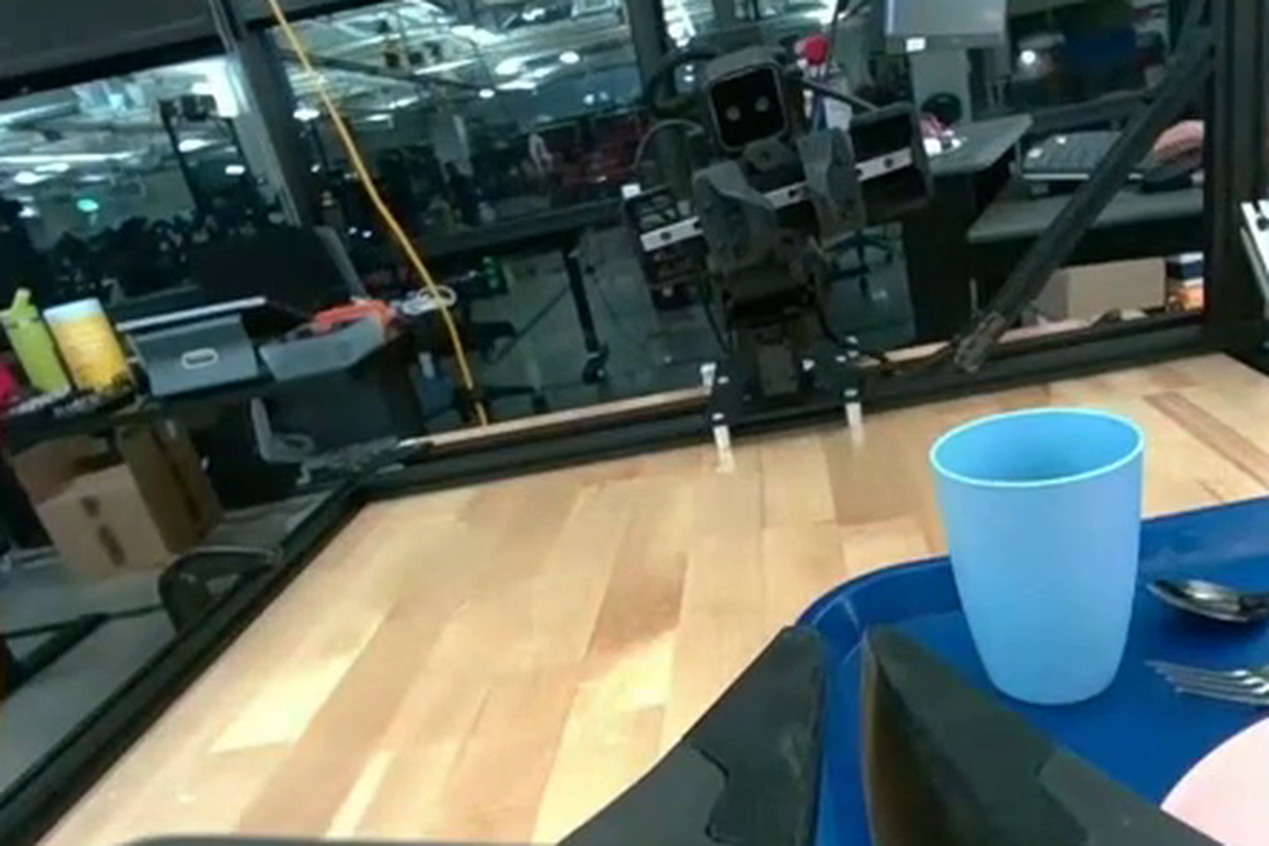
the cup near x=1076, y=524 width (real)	67mm
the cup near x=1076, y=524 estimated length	116mm
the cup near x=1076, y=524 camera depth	325mm
